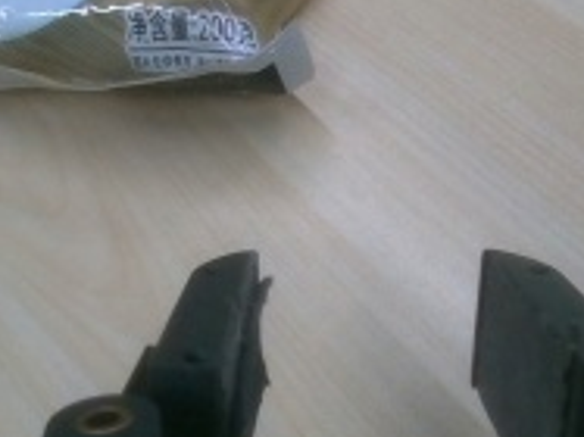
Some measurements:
> I want to know how far the spot at pixel 151,238 is from the camera.
Options: 3.4 inches | 6.5 inches
6.5 inches
> I want to know how far the spot at pixel 276,195 is from the camera.
Options: 4.5 inches | 6.5 inches | 9.3 inches
6.5 inches
> I want to know how far the spot at pixel 519,1 is from the camera.
Options: 4.6 inches | 7.1 inches | 10.8 inches
7.1 inches
> I want to know how far the spot at pixel 320,279 is from the camera.
Options: 11.7 inches | 3.0 inches | 1.5 inches | 5.9 inches
5.9 inches
> I want to know how far the spot at pixel 82,104 is from the camera.
Options: 7.6 inches | 3.6 inches | 1.7 inches | 16.2 inches
7.6 inches
